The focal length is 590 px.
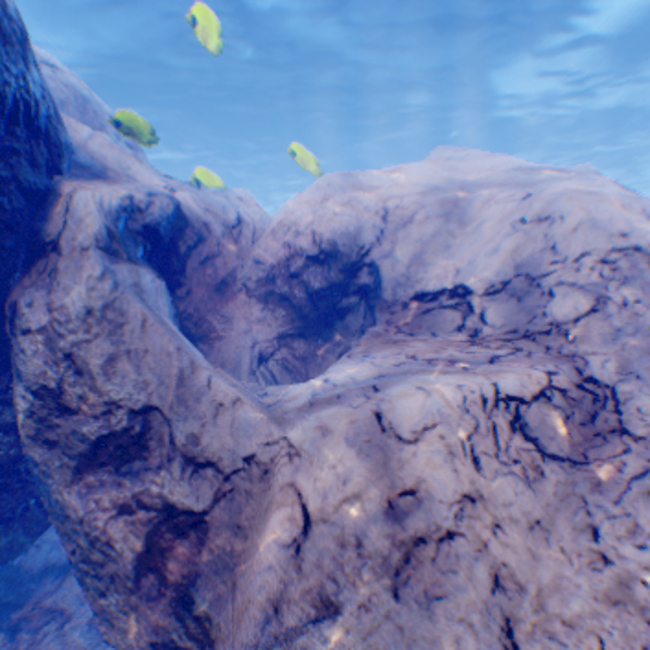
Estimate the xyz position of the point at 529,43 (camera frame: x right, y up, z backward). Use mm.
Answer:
(5468, 7556, -17608)

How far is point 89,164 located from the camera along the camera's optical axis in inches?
230

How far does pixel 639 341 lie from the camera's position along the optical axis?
4.63 m

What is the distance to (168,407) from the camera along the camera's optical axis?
14.7ft

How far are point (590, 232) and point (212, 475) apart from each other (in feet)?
12.0

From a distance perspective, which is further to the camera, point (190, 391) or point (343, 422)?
point (190, 391)

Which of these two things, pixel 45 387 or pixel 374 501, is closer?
pixel 374 501

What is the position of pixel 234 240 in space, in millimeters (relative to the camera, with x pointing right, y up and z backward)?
(-1002, 887, -6456)

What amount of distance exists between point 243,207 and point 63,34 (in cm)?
1292

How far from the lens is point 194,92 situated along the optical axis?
66.1 ft

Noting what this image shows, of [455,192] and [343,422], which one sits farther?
[455,192]

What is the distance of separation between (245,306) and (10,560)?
3.56 meters

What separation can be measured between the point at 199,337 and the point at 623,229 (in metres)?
4.02

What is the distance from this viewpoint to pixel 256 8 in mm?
15473

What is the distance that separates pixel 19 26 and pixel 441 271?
13.0 feet

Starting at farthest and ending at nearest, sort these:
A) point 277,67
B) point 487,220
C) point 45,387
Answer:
point 277,67 → point 487,220 → point 45,387

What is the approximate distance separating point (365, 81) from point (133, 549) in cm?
1822

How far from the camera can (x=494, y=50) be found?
17967mm

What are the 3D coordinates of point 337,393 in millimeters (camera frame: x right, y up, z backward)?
(82, -537, -4501)

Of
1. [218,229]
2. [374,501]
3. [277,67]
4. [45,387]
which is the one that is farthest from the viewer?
[277,67]

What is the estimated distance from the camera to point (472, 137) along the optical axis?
2482 cm

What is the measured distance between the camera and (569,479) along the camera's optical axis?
4.06m

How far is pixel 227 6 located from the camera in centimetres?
1535
